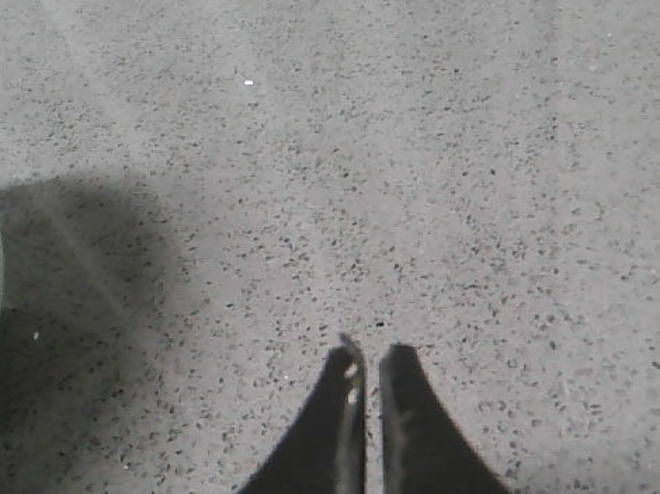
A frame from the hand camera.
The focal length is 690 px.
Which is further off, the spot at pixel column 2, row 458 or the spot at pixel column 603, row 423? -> The spot at pixel column 2, row 458.
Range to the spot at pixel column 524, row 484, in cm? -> 19.5 cm.
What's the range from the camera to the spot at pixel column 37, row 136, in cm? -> 38.2 cm.
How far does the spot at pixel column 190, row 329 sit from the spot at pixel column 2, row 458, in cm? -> 7.3 cm.
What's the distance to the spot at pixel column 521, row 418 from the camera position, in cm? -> 20.8 cm.
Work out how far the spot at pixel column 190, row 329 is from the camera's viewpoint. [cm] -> 26.3 cm.
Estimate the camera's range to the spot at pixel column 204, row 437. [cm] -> 23.0 cm.
